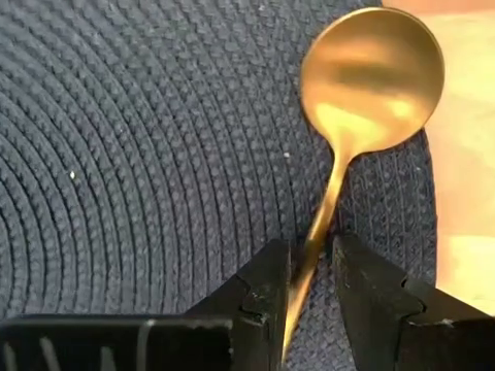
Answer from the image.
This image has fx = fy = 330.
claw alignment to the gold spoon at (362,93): 1.4 centimetres right, 4.7 centimetres up
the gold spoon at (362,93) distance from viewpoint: 10.3 centimetres
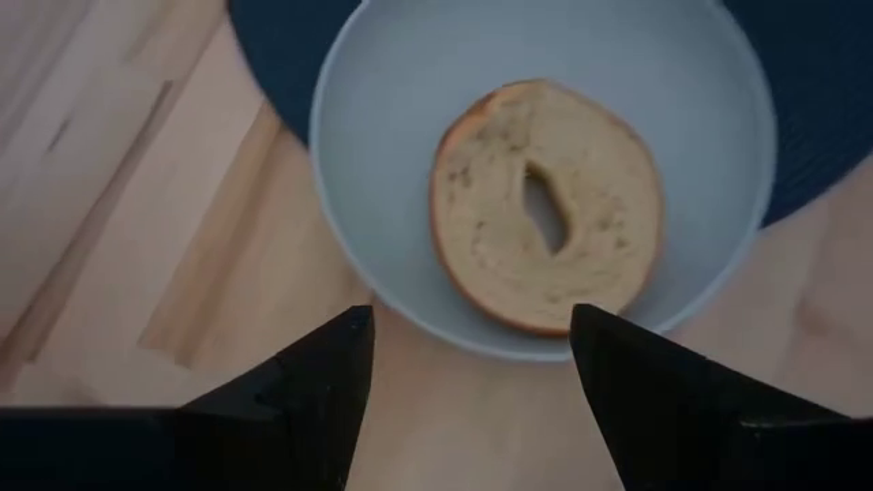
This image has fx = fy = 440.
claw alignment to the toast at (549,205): 3.7 centimetres right, 0.8 centimetres up
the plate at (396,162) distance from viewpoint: 21.2 centimetres
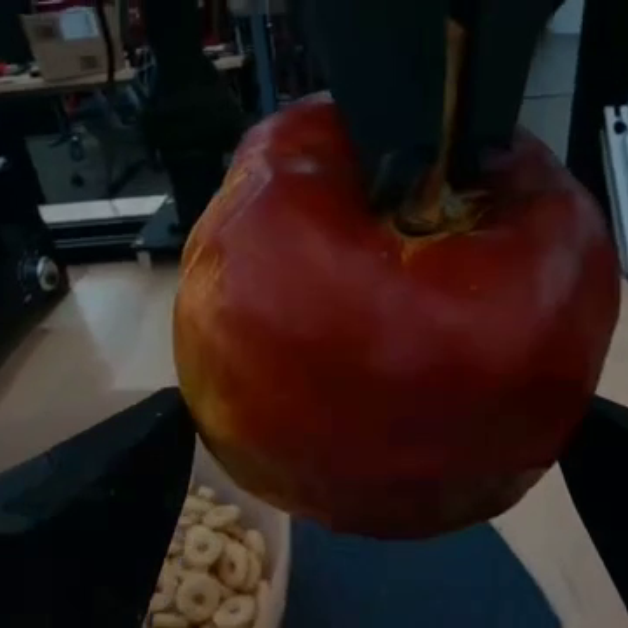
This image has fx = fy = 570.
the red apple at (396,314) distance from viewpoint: 6.9 centimetres
